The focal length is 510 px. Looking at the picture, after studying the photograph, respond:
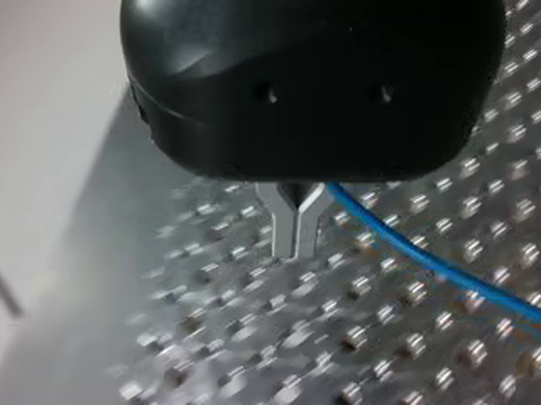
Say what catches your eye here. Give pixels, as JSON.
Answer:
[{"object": "cable", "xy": [442, 270]}]

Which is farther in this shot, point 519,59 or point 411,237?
point 519,59

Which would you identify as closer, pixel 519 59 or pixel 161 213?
pixel 161 213

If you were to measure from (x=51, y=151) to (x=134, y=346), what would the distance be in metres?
0.12

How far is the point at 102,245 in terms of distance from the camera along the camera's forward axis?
0.734 ft

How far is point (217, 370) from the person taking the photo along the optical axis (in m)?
0.18

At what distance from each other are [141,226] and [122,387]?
7.1cm

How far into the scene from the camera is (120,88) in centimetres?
28.4

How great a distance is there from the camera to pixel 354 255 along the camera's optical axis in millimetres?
206

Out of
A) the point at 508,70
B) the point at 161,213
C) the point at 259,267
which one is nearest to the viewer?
the point at 259,267

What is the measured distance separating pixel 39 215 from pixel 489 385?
0.20 meters

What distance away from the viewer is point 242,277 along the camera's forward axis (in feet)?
0.68

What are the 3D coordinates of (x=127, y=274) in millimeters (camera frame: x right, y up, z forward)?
(-60, -30, 213)

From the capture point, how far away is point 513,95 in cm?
24.3

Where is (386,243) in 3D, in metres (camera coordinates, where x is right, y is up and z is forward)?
(0.046, -0.017, 0.207)

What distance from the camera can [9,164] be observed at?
0.26 metres

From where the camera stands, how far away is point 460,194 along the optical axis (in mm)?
216

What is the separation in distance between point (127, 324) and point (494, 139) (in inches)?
6.90
